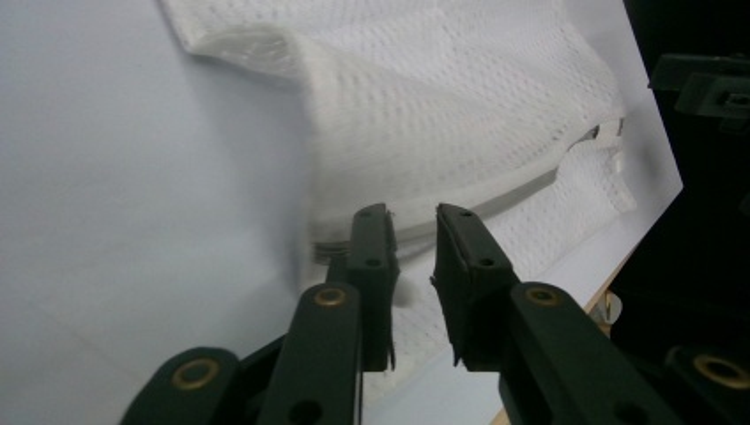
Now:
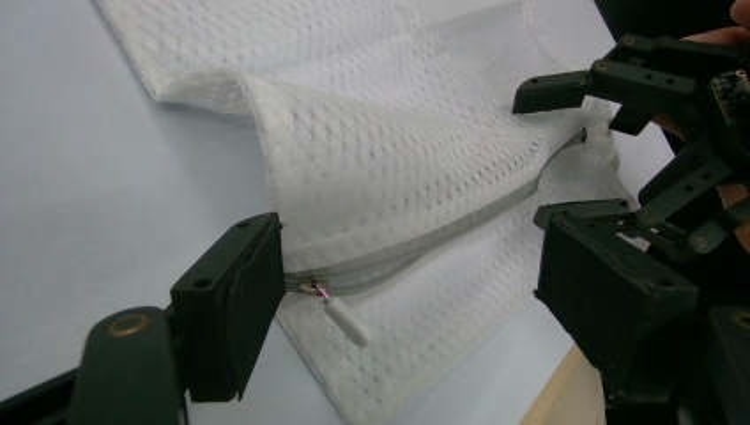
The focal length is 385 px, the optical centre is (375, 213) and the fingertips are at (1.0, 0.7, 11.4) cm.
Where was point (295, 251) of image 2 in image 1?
[328, 221]
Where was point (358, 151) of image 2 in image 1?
[398, 122]
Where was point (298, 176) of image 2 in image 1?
[340, 142]
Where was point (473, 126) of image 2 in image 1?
[498, 110]
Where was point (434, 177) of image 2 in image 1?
[468, 156]
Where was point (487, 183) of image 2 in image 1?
[515, 167]
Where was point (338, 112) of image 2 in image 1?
[380, 80]
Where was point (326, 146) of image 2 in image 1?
[369, 113]
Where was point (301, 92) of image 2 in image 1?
[344, 56]
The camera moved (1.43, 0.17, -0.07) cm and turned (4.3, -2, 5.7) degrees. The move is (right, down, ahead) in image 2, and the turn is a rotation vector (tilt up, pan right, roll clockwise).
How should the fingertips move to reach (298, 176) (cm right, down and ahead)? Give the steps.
Match in image 1: (340, 142)
Lens distortion: small
Corrected for the turn = (340, 142) rotated by (-4.3, 2, -5.7) degrees = (348, 175)
Shift in x = 348 − 298 = 50 px
Pixels from centre = 348 − 375 = -27 px
Depth = (focal length × move right − pixels from centre × move ahead) ÷ shift = (385 × 1.43 − (-27) × (-0.07)) ÷ 50 = (550.55 − 1.89) ÷ 50 = 548.66 ÷ 50 = 11.0 cm
Right of the camera = (x − centre x) × depth ÷ focal length = (298 − 375) × 11.0 ÷ 385 = -2.2 cm
Down from the camera = (y − centre y) × depth ÷ focal length = (176 − 213) × 11.0 ÷ 385 = -1.1 cm
From the fingertips = (right, down, depth) − fingertips = (-2.2, -1.1, 11.0) − (1.0, 0.7, 11.4) = (-3.2, -1.8, -0.4) cm
Between the fingers? no
